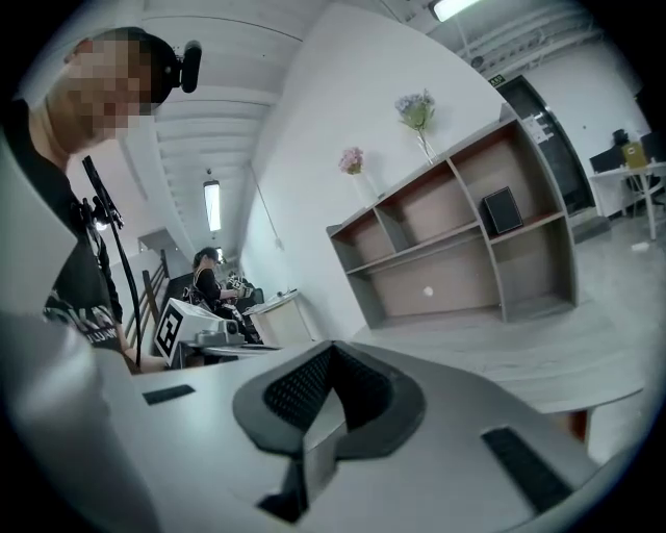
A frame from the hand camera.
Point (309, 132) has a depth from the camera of 78.2 cm.
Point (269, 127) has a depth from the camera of 106.5 cm.
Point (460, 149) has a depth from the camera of 27.4 cm.
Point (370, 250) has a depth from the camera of 73.1 cm.
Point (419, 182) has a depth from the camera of 42.4 cm.
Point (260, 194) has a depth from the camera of 147.4 cm.
